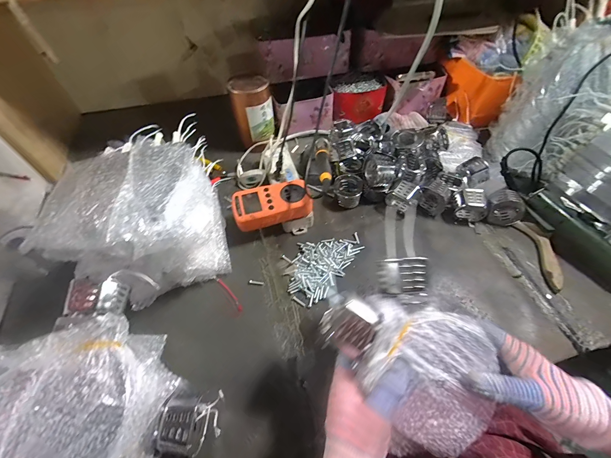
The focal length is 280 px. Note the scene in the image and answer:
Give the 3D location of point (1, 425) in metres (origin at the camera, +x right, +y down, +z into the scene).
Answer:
(-0.269, 0.173, 0.247)

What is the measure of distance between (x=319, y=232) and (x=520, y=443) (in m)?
0.437

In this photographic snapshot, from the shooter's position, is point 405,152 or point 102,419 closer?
point 102,419

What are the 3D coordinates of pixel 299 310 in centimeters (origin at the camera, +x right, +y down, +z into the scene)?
(-0.9, 12.2, 41.9)

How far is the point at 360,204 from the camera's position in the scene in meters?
0.542

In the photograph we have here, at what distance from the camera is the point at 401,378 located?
0.251 m

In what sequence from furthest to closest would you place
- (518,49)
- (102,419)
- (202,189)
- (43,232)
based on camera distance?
(518,49), (202,189), (43,232), (102,419)

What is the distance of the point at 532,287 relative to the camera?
440 millimetres

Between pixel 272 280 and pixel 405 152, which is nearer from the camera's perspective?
pixel 272 280

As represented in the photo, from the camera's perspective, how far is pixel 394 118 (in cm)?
65.5

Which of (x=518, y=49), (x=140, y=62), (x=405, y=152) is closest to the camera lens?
(x=405, y=152)

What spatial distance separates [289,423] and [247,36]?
79.6 cm

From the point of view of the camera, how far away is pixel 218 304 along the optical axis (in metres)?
0.428

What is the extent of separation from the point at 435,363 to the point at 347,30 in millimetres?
630

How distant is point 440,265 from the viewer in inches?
18.06

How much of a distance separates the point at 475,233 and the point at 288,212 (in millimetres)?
337

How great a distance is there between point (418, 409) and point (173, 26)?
832mm

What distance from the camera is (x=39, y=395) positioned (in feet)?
0.854

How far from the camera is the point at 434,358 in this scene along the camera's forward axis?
0.276 meters

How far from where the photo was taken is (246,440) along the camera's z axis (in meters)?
0.333

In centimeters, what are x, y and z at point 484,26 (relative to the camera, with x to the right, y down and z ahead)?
(38.6, -43.4, 60.1)

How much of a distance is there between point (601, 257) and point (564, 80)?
297 millimetres

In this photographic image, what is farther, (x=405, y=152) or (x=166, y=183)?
(x=405, y=152)
